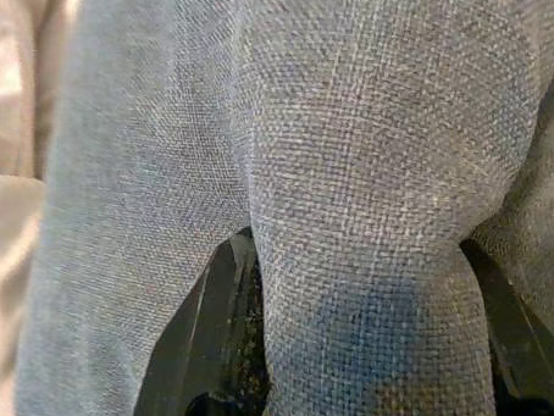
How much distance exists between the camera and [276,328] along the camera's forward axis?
0.073 metres

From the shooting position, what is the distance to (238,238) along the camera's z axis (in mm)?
86

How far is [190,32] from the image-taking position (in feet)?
0.368

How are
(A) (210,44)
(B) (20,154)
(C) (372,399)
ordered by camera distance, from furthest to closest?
1. (B) (20,154)
2. (A) (210,44)
3. (C) (372,399)

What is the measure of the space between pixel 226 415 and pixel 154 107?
82 mm

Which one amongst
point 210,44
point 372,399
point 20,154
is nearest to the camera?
point 372,399

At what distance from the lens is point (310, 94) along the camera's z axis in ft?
0.229

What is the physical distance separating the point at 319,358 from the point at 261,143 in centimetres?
3.2

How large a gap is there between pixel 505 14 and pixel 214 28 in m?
0.059

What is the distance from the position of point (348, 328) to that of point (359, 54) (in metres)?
0.039

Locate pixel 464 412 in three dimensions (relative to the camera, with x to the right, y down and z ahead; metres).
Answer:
(0.025, 0.027, 0.066)

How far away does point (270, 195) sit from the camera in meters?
0.073

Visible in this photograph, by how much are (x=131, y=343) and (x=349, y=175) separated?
79 mm

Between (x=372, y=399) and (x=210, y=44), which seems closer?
(x=372, y=399)

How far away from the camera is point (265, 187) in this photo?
0.073 meters

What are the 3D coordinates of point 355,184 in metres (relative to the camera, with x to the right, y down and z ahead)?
(0.011, -0.003, 0.068)

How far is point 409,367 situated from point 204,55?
0.255ft

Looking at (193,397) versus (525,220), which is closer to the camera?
(193,397)

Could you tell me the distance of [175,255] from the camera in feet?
0.391

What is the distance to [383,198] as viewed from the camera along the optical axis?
6.8 centimetres

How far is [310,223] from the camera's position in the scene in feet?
0.227

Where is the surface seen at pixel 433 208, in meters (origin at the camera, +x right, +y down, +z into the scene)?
(0.022, 0.000, 0.068)

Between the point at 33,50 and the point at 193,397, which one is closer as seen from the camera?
the point at 193,397
